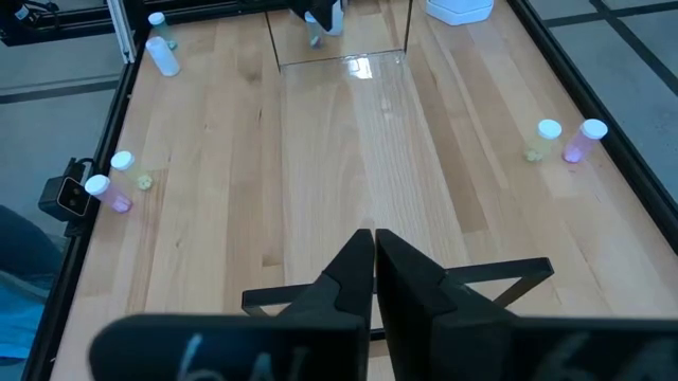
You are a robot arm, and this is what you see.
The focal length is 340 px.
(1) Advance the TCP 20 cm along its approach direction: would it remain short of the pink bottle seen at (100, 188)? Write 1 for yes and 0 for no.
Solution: 1
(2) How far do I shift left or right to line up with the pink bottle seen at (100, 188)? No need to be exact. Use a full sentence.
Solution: Compared with the fingertips, the pink bottle seen at (100, 188) sits off to the side by 31 cm left.
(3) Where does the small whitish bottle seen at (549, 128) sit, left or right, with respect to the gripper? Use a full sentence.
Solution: Relative to the gripper, the small whitish bottle seen at (549, 128) is on the right.
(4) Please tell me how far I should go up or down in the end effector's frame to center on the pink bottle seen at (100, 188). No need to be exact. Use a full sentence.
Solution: The TCP, moving up or down in the tool frame to center on the pink bottle seen at (100, 188), needs to go 10 cm down.
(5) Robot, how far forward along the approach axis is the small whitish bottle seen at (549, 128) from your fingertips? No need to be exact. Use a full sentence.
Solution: Looking down the gripper's axis, the fingertips are behind the small whitish bottle seen at (549, 128) by 33 cm.
